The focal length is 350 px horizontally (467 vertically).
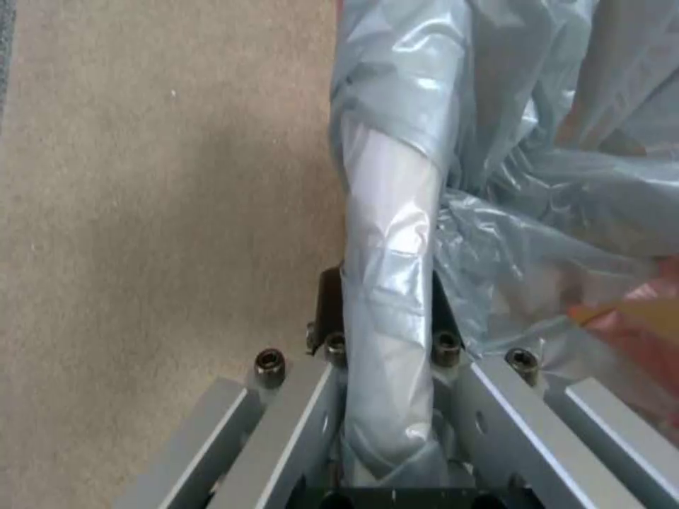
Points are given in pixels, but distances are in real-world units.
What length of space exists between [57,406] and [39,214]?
121mm

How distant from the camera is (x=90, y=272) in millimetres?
288

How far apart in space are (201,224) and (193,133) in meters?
0.067

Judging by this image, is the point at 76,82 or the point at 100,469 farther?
the point at 76,82

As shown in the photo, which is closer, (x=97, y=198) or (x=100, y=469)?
(x=100, y=469)

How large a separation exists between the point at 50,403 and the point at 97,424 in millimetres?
38

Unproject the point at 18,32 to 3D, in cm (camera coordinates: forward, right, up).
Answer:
(31.1, -28.8, 14.8)

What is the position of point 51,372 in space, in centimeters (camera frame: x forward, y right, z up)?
(27.1, -22.8, -7.1)

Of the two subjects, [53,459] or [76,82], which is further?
[76,82]

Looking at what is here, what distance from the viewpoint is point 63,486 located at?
0.260m

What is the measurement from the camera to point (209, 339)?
11.48 inches

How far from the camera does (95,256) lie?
29.1 cm

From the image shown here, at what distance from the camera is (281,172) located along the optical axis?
328 mm

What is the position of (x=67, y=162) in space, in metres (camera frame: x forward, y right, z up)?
(0.301, -0.238, 0.059)

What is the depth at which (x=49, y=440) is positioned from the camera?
264mm

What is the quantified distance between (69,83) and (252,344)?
24.3cm

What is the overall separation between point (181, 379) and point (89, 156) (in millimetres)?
170

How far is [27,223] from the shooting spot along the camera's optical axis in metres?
0.288

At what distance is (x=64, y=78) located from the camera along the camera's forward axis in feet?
1.020

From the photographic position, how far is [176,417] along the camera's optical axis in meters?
0.279

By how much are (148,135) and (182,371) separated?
0.163 m
